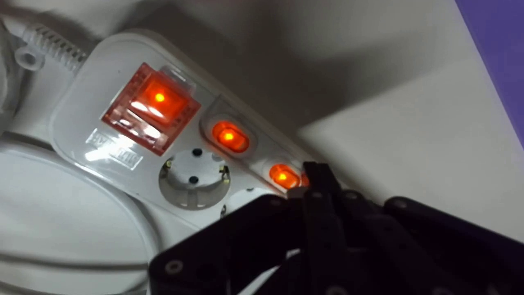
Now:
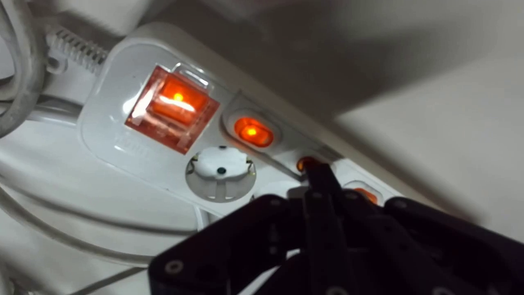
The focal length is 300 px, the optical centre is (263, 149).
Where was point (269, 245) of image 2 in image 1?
on the gripper
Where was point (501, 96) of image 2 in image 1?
[403, 130]
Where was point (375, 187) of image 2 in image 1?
hidden
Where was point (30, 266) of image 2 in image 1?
out of view
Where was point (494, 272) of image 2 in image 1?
on the gripper
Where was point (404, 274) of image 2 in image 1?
on the gripper
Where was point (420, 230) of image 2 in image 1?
on the gripper
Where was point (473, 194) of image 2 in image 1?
hidden
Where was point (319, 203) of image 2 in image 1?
on the gripper
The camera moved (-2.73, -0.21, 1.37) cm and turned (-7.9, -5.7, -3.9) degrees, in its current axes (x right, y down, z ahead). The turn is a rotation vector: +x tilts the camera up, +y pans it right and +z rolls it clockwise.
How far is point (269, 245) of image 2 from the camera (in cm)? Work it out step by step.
In image 1: it moves with the camera, so can't triangulate
Depth by eye ≈ 12.4 cm
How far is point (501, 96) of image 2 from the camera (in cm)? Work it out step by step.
In image 1: (403, 130)
Lens distortion: small
Corrected for the turn = (403, 130) rotated by (7.9, 5.7, 3.9) degrees = (447, 97)
Shift in x = 447 - 501 = -54 px
Pixels from centre = 447 - 263 = 184 px
Depth = (focal length · move right - pixels from centre · move ahead) / shift = (300 · (-2.73) - 184 · 1.37) / (-54) = (-819 - 252.08) / (-54) = -1071.08 / (-54) = 19.8 cm
